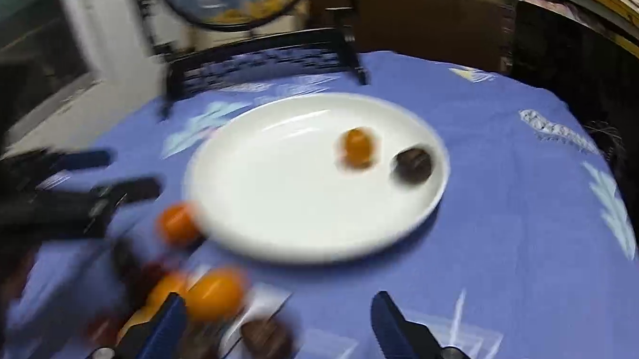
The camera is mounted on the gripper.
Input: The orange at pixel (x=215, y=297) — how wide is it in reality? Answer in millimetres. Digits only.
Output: 40
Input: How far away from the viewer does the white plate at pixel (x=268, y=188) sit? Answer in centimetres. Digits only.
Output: 29.1
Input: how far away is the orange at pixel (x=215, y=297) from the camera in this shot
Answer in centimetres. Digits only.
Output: 18.9
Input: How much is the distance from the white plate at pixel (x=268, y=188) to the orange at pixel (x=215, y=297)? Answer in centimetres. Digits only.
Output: 13.5
